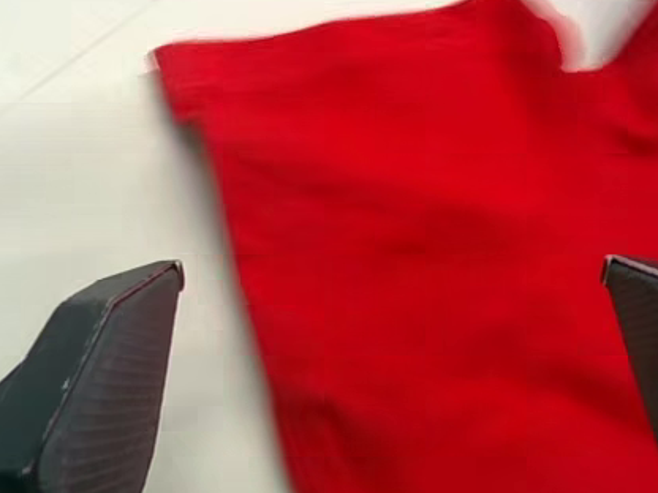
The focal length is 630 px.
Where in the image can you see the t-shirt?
[483,247]

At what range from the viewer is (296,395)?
12.6 cm

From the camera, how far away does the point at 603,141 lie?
0.170 meters

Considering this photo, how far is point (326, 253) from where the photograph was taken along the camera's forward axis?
0.143 m

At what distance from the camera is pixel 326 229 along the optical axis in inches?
5.73

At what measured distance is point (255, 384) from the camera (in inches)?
4.98

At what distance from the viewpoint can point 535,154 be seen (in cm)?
16.7

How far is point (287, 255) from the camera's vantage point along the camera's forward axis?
0.466ft

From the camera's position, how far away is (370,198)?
149 mm

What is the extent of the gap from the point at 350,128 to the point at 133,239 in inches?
2.41

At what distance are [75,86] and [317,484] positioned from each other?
12.3 centimetres

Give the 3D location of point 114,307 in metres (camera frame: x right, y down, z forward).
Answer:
(-0.025, 0.007, 0.073)

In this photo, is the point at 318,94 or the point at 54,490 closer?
the point at 54,490

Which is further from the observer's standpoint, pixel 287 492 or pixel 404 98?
pixel 404 98

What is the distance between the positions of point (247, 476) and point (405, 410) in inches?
1.26

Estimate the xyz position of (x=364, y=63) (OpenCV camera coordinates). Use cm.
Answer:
(1.0, -5.1, 17.4)

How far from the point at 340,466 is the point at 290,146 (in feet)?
0.256

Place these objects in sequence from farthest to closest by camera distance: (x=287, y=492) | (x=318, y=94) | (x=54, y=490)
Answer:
(x=318, y=94)
(x=287, y=492)
(x=54, y=490)
